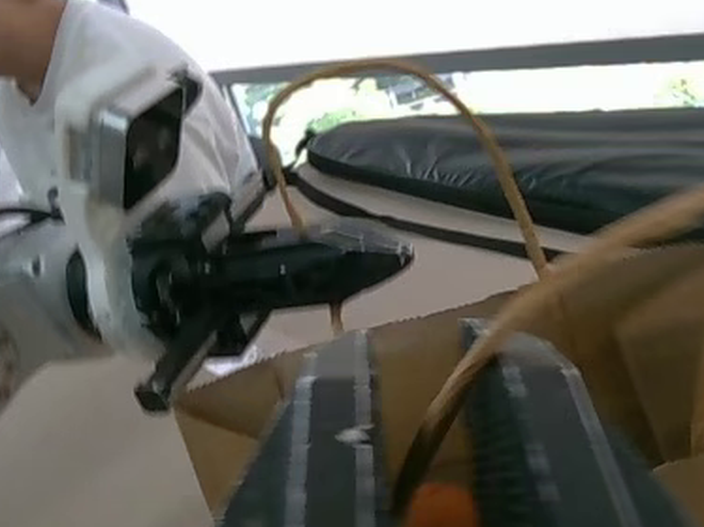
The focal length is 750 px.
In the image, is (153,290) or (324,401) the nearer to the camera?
(324,401)

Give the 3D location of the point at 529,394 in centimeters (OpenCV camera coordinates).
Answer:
(1.8, 1.3, 7.5)

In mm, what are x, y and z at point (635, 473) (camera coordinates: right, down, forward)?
(26, 19, 68)

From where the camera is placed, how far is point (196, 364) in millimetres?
274

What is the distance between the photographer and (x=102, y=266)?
0.918 ft

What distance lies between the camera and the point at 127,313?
0.937 feet

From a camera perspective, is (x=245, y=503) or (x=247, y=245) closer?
(x=245, y=503)

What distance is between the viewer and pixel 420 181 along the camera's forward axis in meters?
0.658

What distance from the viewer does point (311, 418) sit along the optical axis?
0.073 metres

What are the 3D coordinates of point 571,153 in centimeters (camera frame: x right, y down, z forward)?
(16.7, -8.4, 56.9)

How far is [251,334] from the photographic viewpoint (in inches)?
11.85

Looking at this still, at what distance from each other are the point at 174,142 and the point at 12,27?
64.4 cm

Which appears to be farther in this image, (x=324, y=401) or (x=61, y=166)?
(x=61, y=166)

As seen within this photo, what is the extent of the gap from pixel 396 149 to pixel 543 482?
65.9 centimetres

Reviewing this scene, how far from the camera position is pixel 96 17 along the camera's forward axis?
848mm

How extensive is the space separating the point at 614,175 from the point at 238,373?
0.384 m

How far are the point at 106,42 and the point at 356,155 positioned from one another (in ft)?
1.100

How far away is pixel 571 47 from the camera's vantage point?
0.873 meters

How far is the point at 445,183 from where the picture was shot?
2.097 ft

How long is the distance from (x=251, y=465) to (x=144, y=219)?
23.7 centimetres

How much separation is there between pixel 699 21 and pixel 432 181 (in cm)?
38.5
